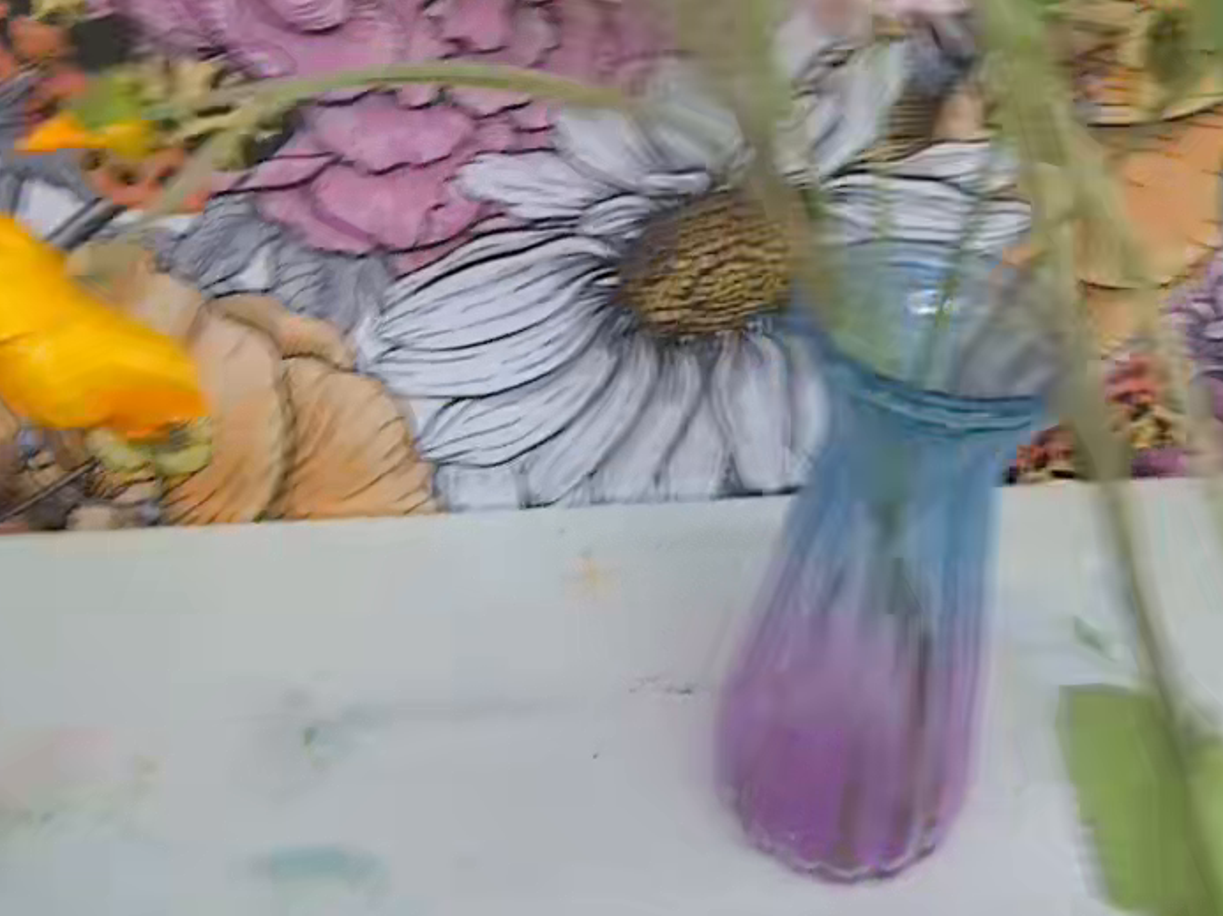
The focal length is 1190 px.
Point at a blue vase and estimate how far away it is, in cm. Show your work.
Position in the image: (855, 678)
Edges: (782, 542), (989, 585)
Span in the image = sqrt((989 - 782)**2 + (585 - 542)**2) = 211 px
True span ~ 7.7 cm
Distance = focal length * true span / span in the image = 1190 * 7.7 / 211 = 43.4 cm
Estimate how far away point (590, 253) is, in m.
0.592
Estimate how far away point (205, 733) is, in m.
0.489
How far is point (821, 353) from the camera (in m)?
0.374
